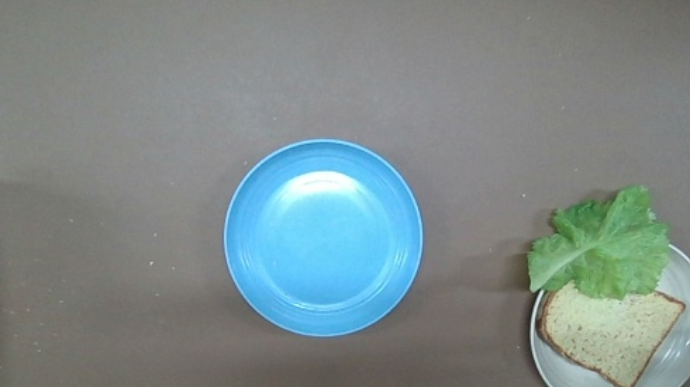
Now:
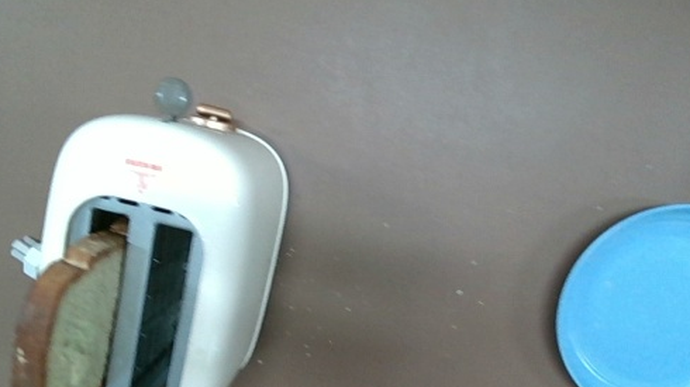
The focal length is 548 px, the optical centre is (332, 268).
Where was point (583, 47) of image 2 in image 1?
[188, 33]
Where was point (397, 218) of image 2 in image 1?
[79, 212]
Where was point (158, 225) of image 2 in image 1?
out of view
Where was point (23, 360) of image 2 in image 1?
out of view
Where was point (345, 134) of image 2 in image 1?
[12, 150]
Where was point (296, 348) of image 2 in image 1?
[27, 347]
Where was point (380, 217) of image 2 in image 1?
[64, 214]
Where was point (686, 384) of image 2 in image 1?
[366, 295]
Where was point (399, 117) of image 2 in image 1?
[53, 125]
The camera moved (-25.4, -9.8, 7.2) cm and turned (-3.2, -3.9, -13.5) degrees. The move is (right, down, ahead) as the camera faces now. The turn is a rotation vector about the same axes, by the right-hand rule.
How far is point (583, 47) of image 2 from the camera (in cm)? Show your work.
Same point in image 1: (188, 33)
Lens distortion: small
Without the rotation = (188, 33) rotated by (3.2, 3.9, 13.5) degrees = (286, -24)
Shift in x = 286 - 583 = -297 px
Pixels from centre = 286 - 332 = -46 px
Depth = (focal length * move right - pixels from centre * move ahead) / shift = (548 * (-25.4) - (-46) * 7.2) / (-297) = (-13919.2 - (-331.2)) / (-297) = -13588 / (-297) = 45.8 cm
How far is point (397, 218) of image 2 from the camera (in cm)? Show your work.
Same point in image 1: (79, 212)
Lens distortion: small
Without the rotation = (79, 212) rotated by (3.2, 3.9, 13.5) degrees = (143, 131)
Shift in x = 143 - 397 = -254 px
Pixels from centre = 143 - 332 = -189 px
Depth = (focal length * move right - pixels from centre * move ahead) / shift = (548 * (-25.4) - (-189) * 7.2) / (-254) = (-13919.2 - (-1360.8)) / (-254) = -12558.4 / (-254) = 49.4 cm
